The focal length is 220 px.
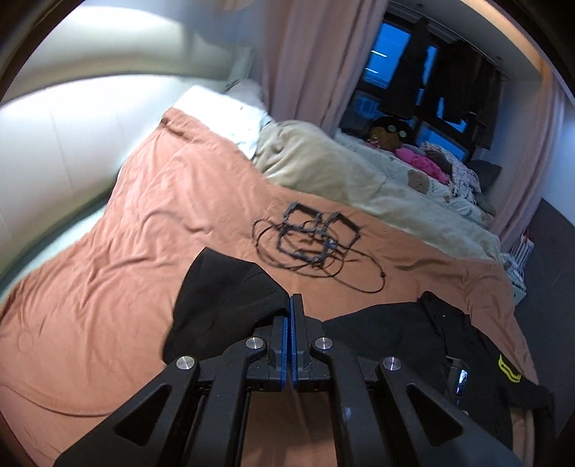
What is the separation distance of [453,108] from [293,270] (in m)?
1.75

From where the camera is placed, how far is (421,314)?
1.559ft

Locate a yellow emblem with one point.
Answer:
[508, 370]

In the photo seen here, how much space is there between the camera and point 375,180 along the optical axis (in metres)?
0.88

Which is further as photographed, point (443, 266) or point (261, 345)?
point (443, 266)

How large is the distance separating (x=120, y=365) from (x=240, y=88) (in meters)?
1.23

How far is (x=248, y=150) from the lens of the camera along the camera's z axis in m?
0.74

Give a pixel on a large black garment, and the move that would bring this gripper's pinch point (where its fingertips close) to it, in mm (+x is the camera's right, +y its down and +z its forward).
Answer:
(403,334), offset (259, 167, 288)

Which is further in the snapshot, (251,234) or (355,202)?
(355,202)

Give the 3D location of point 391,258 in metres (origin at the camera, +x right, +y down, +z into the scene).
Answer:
(0.321, 0.045, 0.636)

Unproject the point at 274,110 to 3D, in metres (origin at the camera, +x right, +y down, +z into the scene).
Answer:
(-0.082, -0.826, 1.183)

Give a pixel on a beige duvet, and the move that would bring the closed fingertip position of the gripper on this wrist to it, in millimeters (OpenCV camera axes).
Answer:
(345, 172), offset (230, -319, 700)

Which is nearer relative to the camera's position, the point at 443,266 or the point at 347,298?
the point at 347,298

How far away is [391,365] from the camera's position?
0.200ft

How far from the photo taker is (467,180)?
1.25 m

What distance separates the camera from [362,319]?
1.425ft

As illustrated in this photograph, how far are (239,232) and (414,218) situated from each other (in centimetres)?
71.3

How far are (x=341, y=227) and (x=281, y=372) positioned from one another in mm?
628

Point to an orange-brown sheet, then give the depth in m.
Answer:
(119, 229), 0.410 m

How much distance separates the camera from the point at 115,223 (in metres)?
0.42

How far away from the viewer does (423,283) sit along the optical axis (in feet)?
1.97
